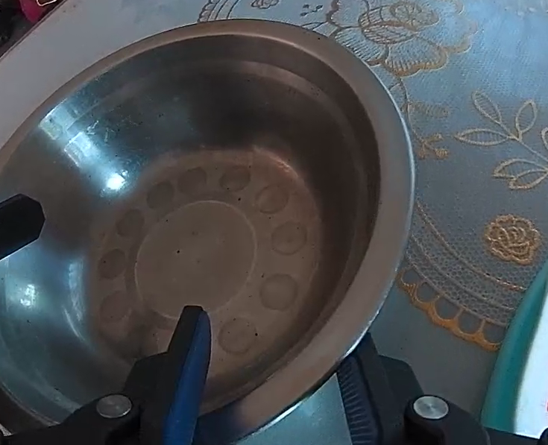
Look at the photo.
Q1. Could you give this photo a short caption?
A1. Gripper at a metal bowl on floral cloth

Q2. please estimate depth for the spot at (x=191, y=359)
A rough figure will do.
A2. 10 cm

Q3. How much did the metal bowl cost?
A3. The photo gives no sign of its price, so I can't tell.

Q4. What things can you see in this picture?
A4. A shiny metal bowl, a cloth with gold floral patterns, part of a teal-edged object and dark gripper fingers.

Q5. What distance separates the spot at (x=280, y=129) from the teal dish located at (x=502, y=363)? A rough figure will do.
A5. 12 cm

